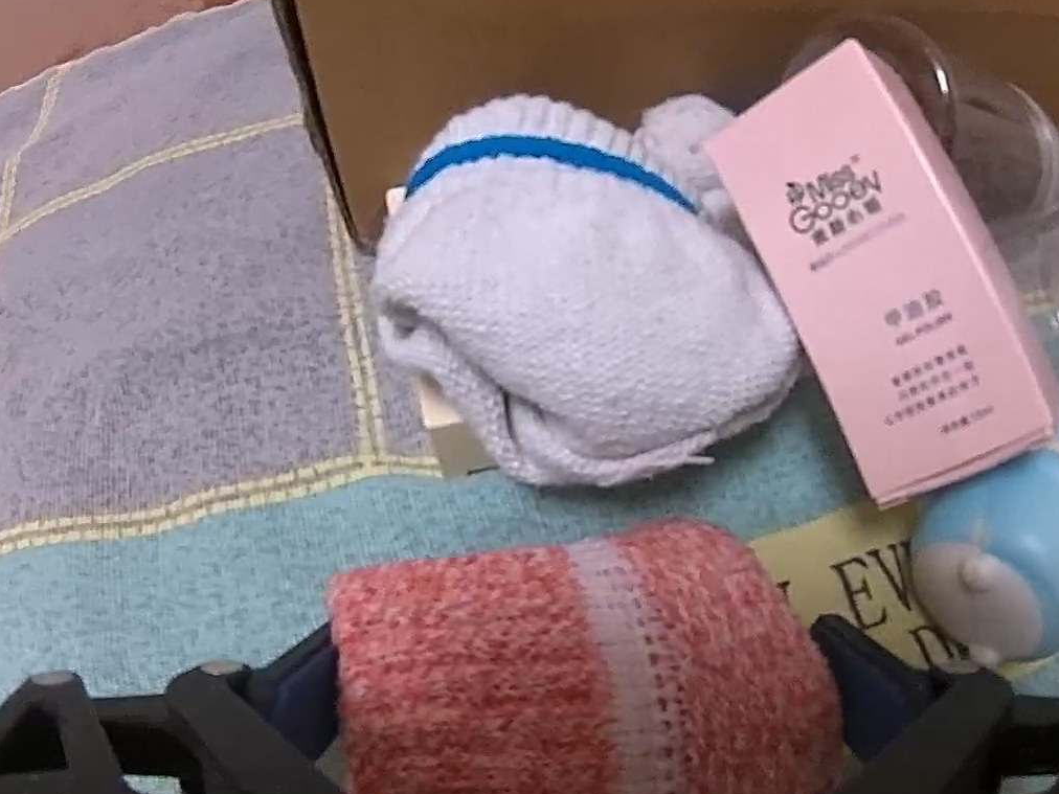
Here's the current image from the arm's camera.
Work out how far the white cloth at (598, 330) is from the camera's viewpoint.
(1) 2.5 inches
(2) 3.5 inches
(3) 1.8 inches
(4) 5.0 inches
4

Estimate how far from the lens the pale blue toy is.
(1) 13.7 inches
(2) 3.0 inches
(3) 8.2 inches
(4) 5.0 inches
4

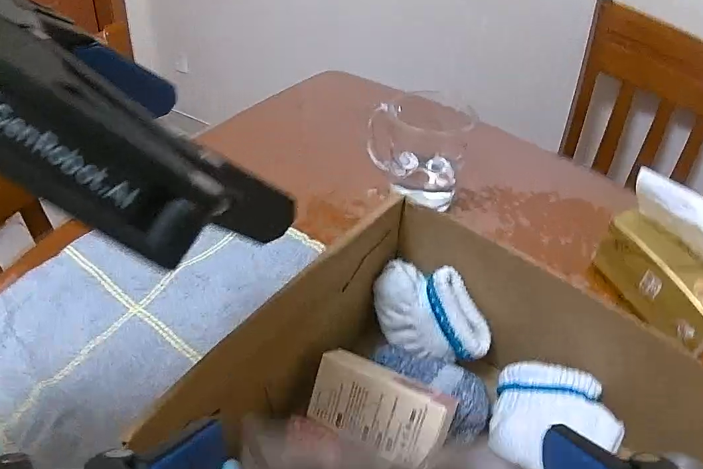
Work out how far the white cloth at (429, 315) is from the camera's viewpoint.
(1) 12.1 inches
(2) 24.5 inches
1

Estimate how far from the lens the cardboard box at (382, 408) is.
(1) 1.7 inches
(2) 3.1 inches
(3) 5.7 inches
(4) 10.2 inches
4

